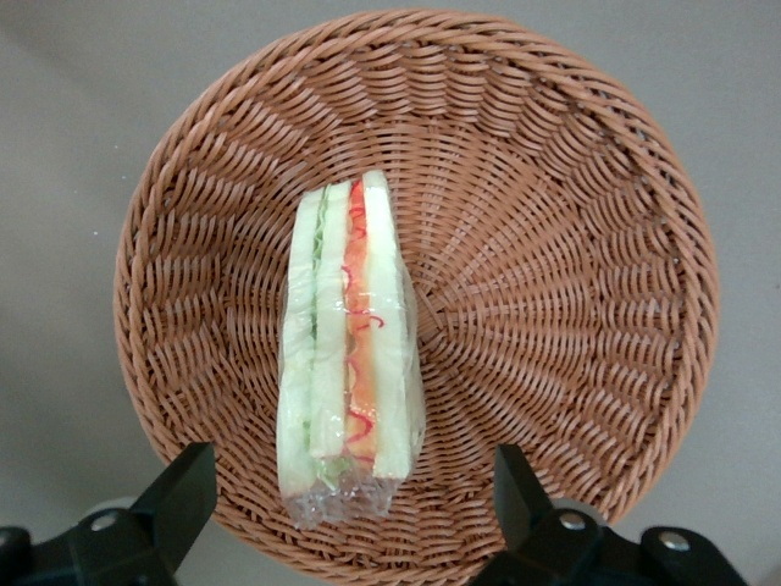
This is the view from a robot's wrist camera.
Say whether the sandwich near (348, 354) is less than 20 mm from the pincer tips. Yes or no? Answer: No.
